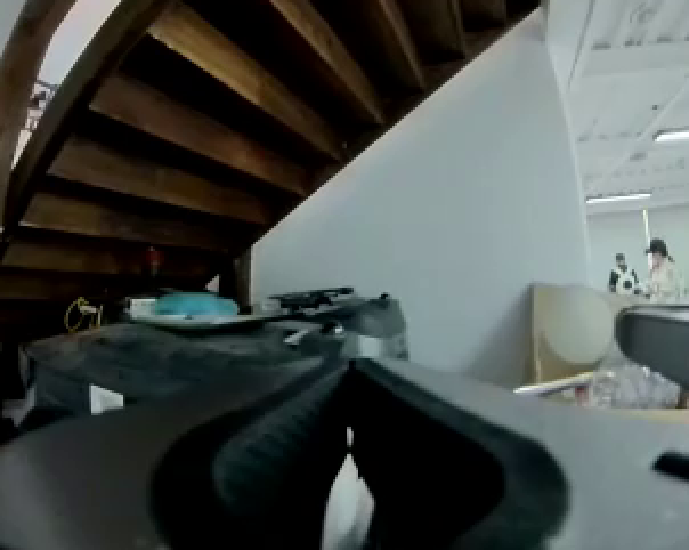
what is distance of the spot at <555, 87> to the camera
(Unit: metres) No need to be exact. That's 1.3 meters.
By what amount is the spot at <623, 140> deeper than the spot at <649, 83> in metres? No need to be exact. Roughly 1.1 meters.
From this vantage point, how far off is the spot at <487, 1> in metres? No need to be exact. Its depth is about 1.1 meters.
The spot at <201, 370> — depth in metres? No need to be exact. The depth is 0.5 meters.
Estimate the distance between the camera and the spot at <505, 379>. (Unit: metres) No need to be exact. The camera is 1.5 meters from the spot at <505, 379>.
